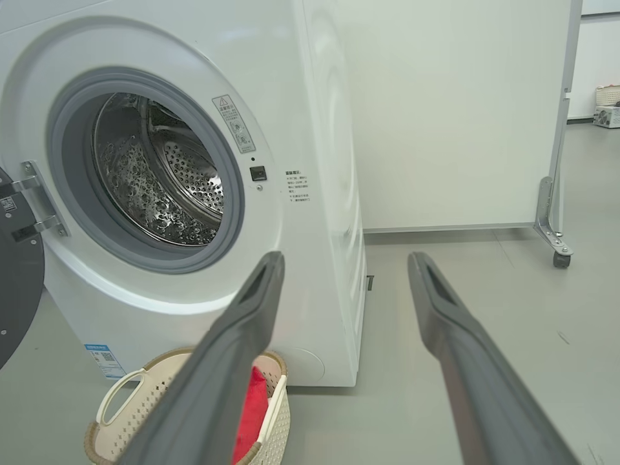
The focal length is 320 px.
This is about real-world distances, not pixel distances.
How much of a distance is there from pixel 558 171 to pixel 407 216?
1.524 feet

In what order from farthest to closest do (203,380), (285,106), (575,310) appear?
1. (575,310)
2. (285,106)
3. (203,380)

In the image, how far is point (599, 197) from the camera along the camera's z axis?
1.243 metres

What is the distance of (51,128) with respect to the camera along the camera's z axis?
1.642ft

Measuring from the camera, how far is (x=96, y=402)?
69.0 cm

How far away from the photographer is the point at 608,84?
2.765 metres

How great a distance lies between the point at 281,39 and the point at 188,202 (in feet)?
1.946

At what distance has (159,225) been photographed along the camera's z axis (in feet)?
2.633

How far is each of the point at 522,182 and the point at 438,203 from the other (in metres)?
0.255

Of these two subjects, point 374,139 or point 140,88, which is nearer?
point 140,88

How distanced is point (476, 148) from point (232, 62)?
0.806 metres

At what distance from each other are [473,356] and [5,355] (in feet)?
2.215

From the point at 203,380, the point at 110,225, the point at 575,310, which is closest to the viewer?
the point at 203,380

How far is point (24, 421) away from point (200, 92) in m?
0.807

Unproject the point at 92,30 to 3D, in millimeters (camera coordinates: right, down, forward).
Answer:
(-268, -249, 416)

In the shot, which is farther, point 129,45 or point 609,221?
point 609,221

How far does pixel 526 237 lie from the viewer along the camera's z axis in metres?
1.044

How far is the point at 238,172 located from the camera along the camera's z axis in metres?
0.472

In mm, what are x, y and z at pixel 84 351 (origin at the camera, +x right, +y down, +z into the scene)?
(-615, 323, 866)

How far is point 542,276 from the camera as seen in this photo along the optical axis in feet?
2.769

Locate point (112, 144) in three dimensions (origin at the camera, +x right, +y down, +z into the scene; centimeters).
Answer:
(-44.7, -19.7, 75.9)

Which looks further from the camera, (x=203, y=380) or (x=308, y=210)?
(x=308, y=210)

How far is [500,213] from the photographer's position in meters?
0.998
